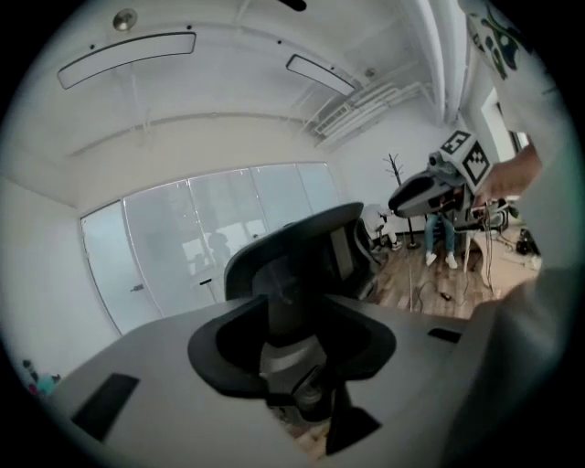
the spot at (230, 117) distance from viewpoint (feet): 7.3
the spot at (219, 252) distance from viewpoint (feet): 6.6
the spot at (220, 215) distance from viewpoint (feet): 6.8
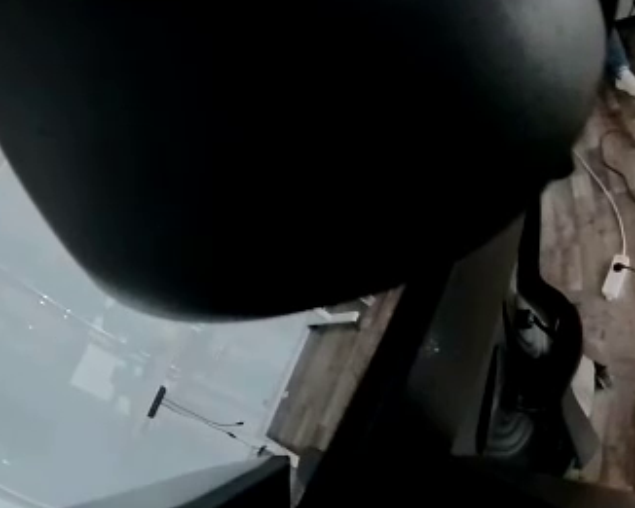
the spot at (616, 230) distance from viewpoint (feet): 2.9
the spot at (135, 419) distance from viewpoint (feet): 4.8
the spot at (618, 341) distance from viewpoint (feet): 2.1
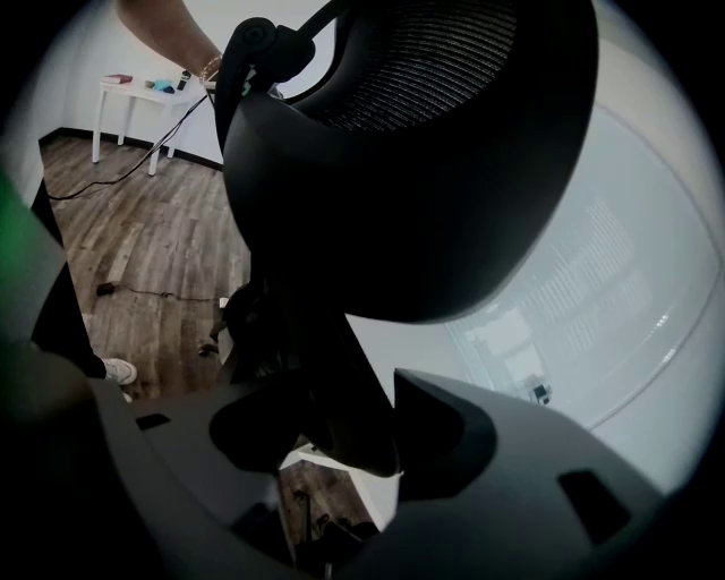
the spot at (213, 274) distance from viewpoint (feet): 3.3
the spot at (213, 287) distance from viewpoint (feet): 3.2
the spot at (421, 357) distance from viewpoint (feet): 1.6
